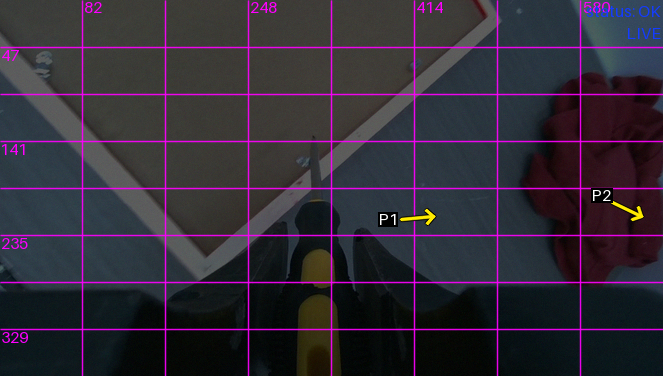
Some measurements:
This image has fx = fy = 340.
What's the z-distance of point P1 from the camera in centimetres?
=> 37.3
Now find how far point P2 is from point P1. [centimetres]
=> 29.5
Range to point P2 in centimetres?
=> 43.2
